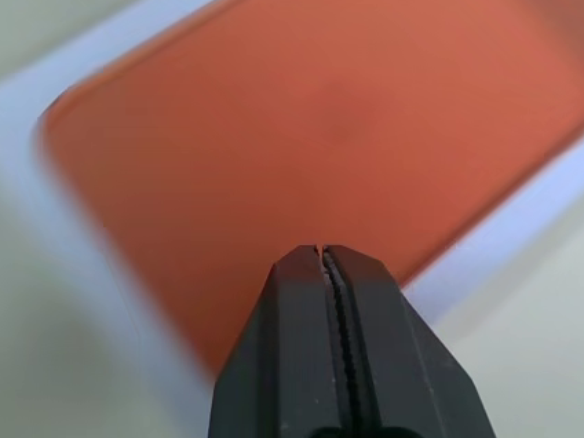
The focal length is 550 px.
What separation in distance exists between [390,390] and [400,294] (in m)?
0.017

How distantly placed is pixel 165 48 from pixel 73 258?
48 millimetres

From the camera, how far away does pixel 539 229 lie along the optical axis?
0.123 m

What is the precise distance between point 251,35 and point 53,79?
42 mm

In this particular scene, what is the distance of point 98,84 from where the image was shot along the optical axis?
108 mm

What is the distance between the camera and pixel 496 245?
0.114m

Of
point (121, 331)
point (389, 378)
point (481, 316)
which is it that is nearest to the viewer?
point (389, 378)

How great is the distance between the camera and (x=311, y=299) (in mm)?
73

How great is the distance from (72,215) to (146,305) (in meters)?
0.022

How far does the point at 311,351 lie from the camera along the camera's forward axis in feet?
0.214

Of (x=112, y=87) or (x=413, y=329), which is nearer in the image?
(x=413, y=329)

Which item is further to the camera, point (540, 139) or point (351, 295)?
point (540, 139)

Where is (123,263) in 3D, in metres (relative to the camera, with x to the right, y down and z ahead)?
(-0.031, 0.008, 0.098)

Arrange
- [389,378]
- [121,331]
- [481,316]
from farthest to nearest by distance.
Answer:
[481,316] > [121,331] > [389,378]

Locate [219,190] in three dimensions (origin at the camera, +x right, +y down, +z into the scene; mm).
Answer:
(-14, -5, 104)

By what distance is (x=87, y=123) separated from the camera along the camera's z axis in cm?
10.6

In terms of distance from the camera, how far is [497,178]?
4.63 inches

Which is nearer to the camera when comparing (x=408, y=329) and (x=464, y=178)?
(x=408, y=329)

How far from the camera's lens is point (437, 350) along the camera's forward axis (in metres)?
0.070

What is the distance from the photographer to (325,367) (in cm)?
6.4

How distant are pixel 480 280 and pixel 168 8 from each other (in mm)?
87

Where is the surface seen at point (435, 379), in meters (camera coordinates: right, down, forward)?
(0.017, 0.019, 0.065)

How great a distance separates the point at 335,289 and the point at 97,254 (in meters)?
0.047
